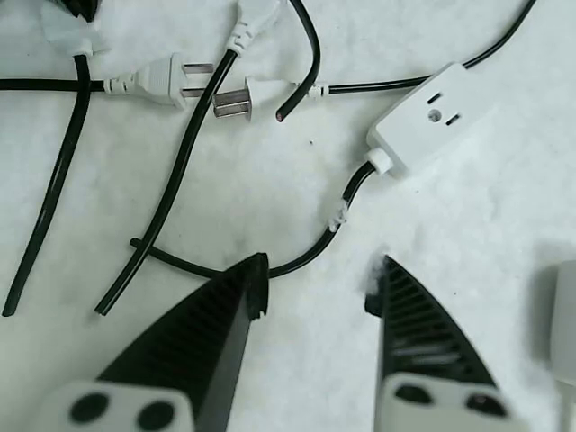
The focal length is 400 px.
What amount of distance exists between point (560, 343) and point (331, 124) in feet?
0.445

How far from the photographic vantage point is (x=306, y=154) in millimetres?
191

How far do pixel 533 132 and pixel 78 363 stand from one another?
0.229 meters

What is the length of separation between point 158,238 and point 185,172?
3.3cm

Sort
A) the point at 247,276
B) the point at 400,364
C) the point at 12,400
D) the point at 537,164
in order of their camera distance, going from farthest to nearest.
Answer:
the point at 537,164, the point at 12,400, the point at 247,276, the point at 400,364

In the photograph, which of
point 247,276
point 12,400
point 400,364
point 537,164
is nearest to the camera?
point 400,364

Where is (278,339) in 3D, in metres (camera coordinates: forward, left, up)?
(0.173, 0.007, -0.053)

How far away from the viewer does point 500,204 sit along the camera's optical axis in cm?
18.6

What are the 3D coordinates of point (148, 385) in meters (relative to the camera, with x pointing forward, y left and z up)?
(0.079, 0.029, -0.033)

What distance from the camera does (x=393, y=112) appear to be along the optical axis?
0.175m

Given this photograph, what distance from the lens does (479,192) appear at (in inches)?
7.37

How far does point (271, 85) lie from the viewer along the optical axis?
18.3 cm

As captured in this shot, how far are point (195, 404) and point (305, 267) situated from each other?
10.7cm

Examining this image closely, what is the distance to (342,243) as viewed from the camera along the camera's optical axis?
182 mm

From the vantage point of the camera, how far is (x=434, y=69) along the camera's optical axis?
0.660 feet

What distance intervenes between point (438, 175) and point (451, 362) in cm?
11.7

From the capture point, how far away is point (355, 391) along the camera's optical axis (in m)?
0.168

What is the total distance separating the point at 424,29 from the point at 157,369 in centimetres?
19.9

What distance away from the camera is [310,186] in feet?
0.616

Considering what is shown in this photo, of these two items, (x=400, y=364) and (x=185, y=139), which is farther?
(x=185, y=139)

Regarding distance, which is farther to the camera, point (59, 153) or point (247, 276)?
point (59, 153)

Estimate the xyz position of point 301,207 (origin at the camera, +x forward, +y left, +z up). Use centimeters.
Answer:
(18.5, -0.2, 0.4)

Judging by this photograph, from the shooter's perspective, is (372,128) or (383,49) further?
(383,49)
